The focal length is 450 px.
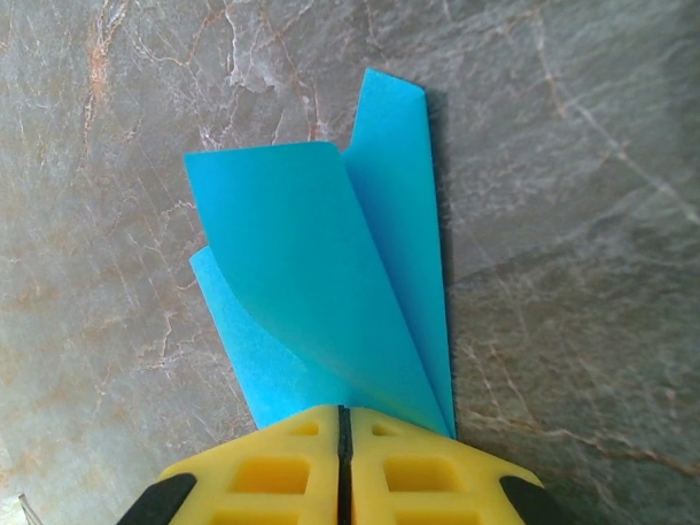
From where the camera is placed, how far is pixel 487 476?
6.4 centimetres

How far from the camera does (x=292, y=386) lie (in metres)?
0.100

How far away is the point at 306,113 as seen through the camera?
0.077 m

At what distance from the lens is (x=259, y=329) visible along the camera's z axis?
103 mm

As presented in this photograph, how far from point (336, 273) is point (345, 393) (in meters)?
0.028

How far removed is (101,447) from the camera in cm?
23.8

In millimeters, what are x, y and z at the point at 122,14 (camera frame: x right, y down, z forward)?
(-55, -60, 106)

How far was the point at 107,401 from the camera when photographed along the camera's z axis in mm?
206

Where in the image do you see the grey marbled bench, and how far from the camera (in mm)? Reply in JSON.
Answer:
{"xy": [574, 215], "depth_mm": 54}

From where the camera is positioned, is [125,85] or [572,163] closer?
[572,163]

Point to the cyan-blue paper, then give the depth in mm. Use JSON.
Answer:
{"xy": [323, 284], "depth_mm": 73}

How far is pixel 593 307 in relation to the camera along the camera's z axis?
0.056 metres

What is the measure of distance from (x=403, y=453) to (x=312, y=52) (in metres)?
0.066

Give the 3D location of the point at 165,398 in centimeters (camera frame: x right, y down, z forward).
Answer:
(-6.5, 4.8, 15.7)

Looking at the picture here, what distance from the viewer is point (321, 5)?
69 millimetres

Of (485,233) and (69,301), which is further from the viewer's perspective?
(69,301)

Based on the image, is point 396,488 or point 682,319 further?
point 396,488

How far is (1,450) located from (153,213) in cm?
67.0
